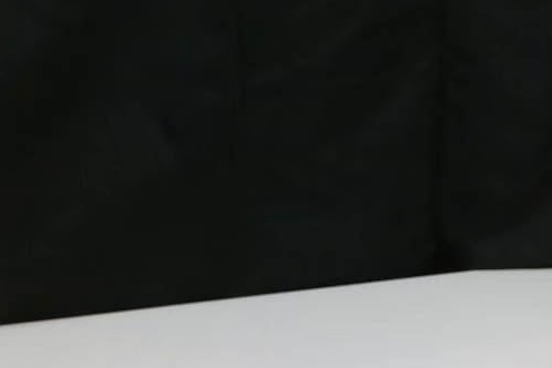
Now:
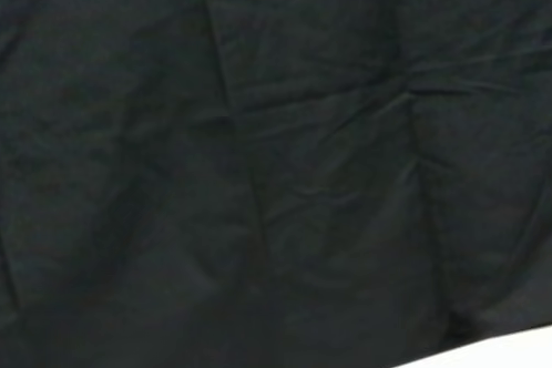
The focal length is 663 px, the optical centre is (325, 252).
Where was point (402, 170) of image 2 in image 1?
[420, 61]
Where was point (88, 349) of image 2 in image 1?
[17, 201]
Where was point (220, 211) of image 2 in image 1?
[195, 66]
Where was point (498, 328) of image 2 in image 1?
[488, 263]
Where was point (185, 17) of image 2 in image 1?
out of view
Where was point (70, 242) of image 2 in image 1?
[9, 69]
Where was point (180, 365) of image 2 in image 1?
[124, 239]
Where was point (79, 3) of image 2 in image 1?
out of view
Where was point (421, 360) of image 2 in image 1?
[397, 283]
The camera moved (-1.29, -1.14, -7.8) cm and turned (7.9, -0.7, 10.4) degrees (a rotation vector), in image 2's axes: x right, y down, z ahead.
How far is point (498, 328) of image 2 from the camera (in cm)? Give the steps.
Match in image 1: (488, 263)
Lens distortion: small
Corrected for the turn = (488, 263) rotated by (-7.9, 0.7, -10.4) degrees = (506, 324)
Disparity in x = 506 − 498 = 8 px, too small to triangulate
Depth ≈ 66.1 cm
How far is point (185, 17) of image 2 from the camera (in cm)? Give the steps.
Match in image 1: out of view, so can't triangulate
Depth ≈ 52.6 cm
